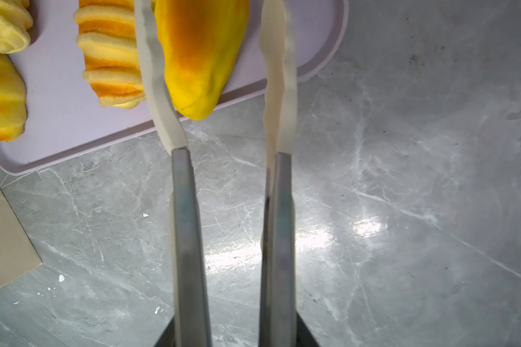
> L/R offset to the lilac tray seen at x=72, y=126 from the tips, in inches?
Left: 6.6 in.
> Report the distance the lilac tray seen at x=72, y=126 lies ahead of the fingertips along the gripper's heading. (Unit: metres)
0.170 m.
